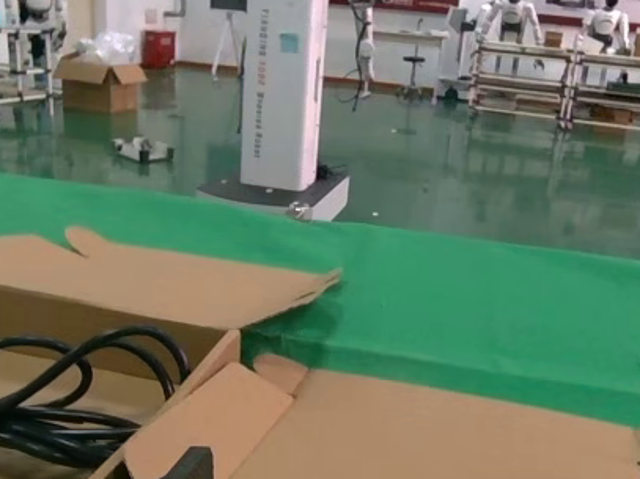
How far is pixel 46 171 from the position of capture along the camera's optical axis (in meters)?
3.79

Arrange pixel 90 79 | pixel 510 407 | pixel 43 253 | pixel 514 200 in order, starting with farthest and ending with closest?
1. pixel 90 79
2. pixel 514 200
3. pixel 43 253
4. pixel 510 407

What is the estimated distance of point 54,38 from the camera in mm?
5832

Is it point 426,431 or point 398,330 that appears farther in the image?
point 398,330

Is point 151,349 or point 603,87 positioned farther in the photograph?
point 603,87

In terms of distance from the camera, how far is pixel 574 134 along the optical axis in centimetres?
572.9

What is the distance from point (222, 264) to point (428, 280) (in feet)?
0.71

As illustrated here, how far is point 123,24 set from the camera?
271.97 inches

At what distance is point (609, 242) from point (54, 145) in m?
3.61

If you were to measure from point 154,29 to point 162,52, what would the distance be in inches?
12.23

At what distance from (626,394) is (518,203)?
3377 millimetres

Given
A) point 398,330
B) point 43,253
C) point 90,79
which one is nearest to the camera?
point 398,330

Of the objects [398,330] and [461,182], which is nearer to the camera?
[398,330]

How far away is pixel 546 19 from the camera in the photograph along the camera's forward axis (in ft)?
20.53

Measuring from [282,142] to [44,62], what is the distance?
4194mm

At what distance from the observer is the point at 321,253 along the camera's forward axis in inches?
27.80

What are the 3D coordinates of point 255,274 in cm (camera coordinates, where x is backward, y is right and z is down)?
(-63.0, -6.3, 3.4)

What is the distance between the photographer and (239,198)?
2.55 metres

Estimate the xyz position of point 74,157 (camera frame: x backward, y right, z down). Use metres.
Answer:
(-4.099, -1.567, -0.530)

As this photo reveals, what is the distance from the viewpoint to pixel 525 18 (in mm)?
6122

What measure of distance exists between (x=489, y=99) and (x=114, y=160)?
4055 mm

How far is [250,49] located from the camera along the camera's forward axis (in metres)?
2.52

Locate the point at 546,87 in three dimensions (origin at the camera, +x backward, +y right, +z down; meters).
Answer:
(-6.124, 2.345, -1.582)
